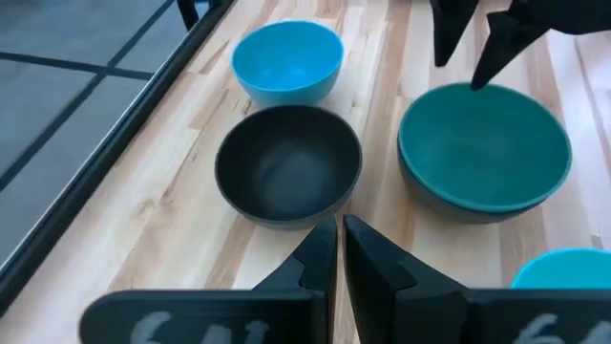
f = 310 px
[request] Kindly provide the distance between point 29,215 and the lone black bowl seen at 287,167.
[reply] Approximately 62.2 in.
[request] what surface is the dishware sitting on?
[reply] a light wood-plank tabletop
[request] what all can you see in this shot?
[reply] Several bowls in blue, black and teal on a table, plus black gripper fingers and part of a grey tiled floor.
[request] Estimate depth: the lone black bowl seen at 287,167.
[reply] 14.9 in.
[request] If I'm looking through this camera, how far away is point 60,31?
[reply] I'd estimate 87.4 in.
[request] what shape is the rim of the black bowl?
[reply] round
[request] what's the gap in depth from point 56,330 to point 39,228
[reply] Something like 1.9 in.
